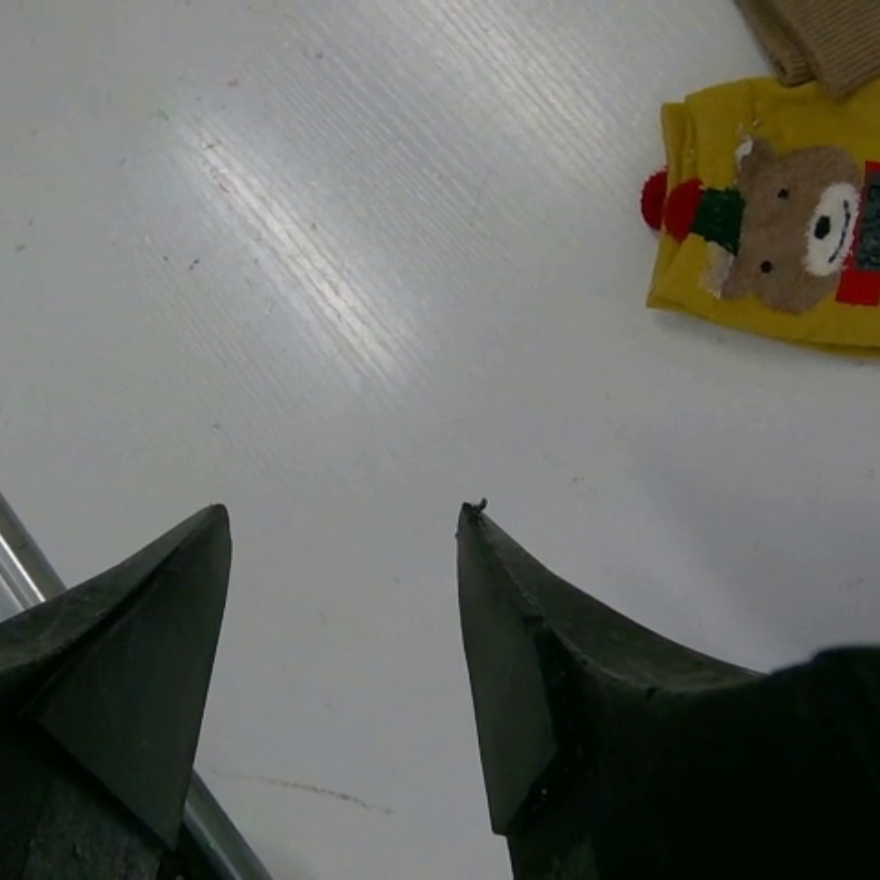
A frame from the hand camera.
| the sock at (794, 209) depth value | 0.225 m |
